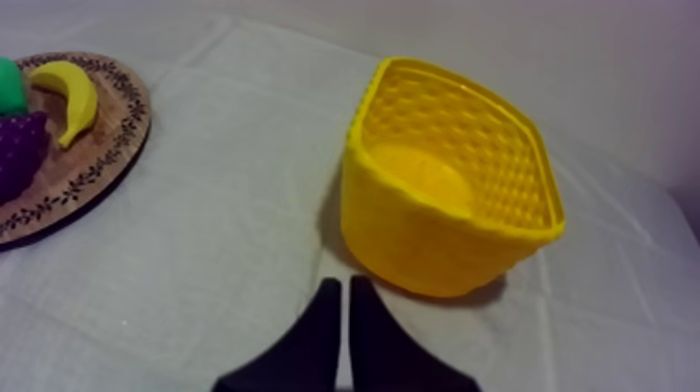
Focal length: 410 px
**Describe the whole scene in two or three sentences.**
An empty yellow basket with a textured inside stands on a pale cloth. To the left, partly out of view, is a round brown board with a dark leafy border, holding a toy banana, a purple item that looks like grapes, and something green. The dark tips of a gripper reach in from the bottom edge.

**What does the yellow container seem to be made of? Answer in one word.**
Plastic

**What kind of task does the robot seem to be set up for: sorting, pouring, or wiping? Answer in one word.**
Sorting

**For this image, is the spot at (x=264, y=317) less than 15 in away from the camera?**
yes

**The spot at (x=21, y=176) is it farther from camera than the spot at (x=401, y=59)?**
no

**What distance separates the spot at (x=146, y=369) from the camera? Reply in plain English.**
Estimated at 8.6 in.

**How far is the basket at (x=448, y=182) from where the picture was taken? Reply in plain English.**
About 17.2 in from the camera.

